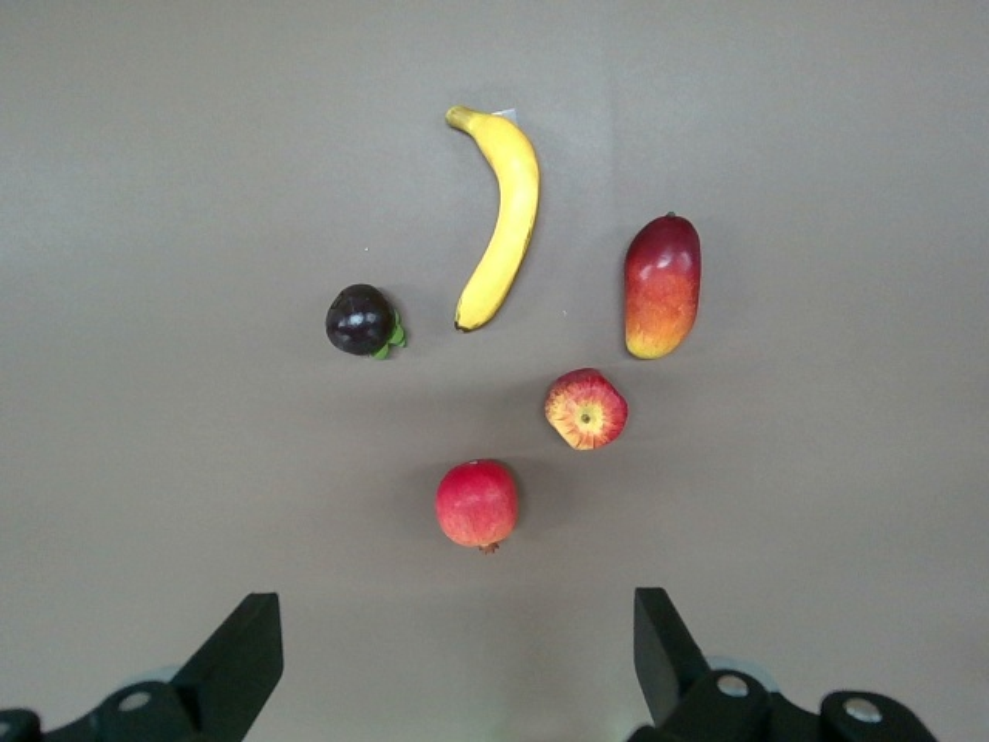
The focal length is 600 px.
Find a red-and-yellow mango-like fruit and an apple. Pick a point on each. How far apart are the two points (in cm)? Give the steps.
Red-and-yellow mango-like fruit: at (665, 251), depth: about 47.9 cm
Apple: at (584, 408), depth: about 50.7 cm
Gap across the image: about 14.1 cm
Depth gap = 50.7 - 47.9 = 2.8 cm
Distance = sqrt(gap across the image^2 + depth gap^2) = sqrt(14.1^2 + 2.8^2) = 14.4 cm
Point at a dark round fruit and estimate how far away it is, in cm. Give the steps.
Location: (362, 316)
Edges: (345, 351), (376, 289)
Apparent size = sqrt((376 - 345)^2 + (351 - 289)^2) = 69 px
Actual size: about 6.0 cm
Depth = focal length * actual size / apparent size = 600 * 6.0 / 69 = 52.2 cm
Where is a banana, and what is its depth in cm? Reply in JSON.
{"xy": [506, 147], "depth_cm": 49.3}
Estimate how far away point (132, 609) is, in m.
0.64
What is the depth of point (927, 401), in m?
0.55
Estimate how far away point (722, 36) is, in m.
0.49
